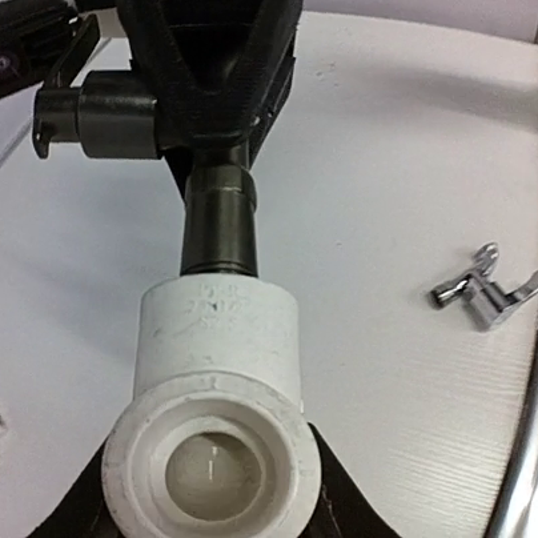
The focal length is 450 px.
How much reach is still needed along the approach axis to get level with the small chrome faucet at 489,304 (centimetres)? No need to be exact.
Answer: 20 cm
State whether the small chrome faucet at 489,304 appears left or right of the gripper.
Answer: right
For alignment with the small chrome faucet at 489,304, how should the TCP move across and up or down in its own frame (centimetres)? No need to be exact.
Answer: 22 cm to the right, 12 cm down
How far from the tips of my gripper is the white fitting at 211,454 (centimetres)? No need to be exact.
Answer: 3 cm
